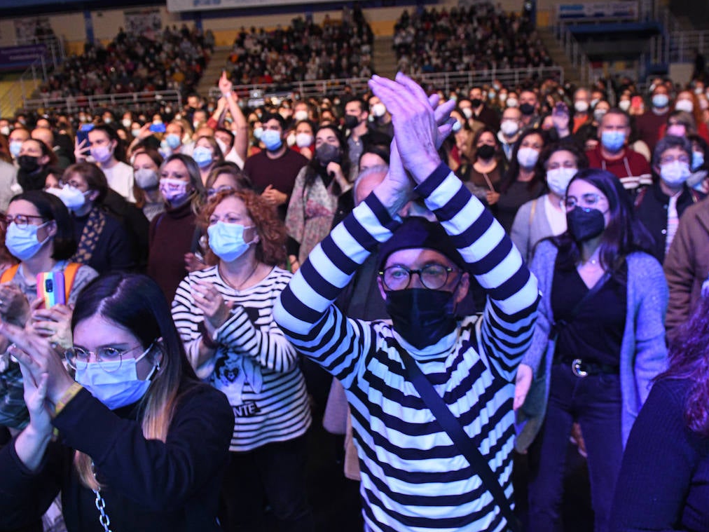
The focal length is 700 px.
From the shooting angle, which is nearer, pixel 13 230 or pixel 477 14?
pixel 13 230

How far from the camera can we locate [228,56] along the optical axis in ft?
91.1

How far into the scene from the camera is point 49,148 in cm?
621

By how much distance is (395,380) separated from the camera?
1827 millimetres

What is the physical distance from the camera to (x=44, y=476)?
1704mm

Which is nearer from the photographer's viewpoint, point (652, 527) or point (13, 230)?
point (652, 527)

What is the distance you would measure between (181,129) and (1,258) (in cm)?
439

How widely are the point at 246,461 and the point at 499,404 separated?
1397 mm

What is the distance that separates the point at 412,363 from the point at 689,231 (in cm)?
244

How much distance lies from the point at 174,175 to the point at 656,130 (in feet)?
19.6

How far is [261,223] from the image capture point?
311 cm

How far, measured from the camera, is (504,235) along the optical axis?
5.32ft

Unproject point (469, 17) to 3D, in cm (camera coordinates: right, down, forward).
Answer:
(434, -939, 2650)

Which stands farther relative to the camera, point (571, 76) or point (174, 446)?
point (571, 76)

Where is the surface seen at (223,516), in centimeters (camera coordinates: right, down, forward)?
(-67, 129, 363)

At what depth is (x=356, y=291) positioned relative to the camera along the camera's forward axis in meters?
2.58

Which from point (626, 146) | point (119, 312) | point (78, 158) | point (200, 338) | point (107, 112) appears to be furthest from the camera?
point (107, 112)

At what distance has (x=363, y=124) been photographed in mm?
7306

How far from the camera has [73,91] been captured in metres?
25.2

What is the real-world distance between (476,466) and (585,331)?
1.28m

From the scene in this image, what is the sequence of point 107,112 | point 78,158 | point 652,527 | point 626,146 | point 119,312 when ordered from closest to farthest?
point 652,527, point 119,312, point 626,146, point 78,158, point 107,112

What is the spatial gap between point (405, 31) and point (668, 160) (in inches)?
907

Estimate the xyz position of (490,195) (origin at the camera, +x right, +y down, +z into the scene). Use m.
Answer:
(1.02, -0.52, 5.23)
